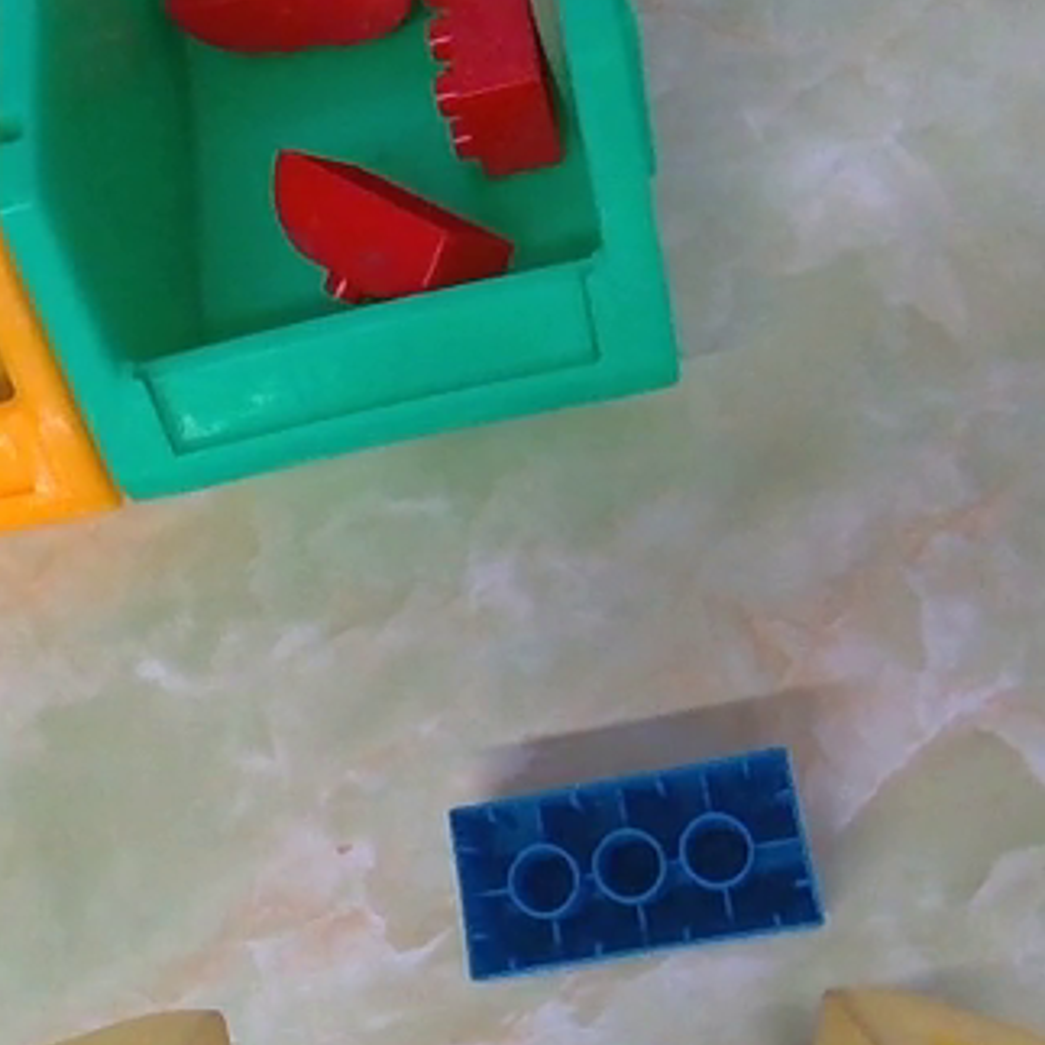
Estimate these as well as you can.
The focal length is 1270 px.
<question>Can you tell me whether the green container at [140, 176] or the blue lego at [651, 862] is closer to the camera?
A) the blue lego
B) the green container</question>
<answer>A</answer>
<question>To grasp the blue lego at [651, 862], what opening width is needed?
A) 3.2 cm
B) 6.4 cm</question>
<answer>A</answer>
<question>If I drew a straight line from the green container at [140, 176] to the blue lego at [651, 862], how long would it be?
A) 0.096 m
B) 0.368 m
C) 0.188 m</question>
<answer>C</answer>
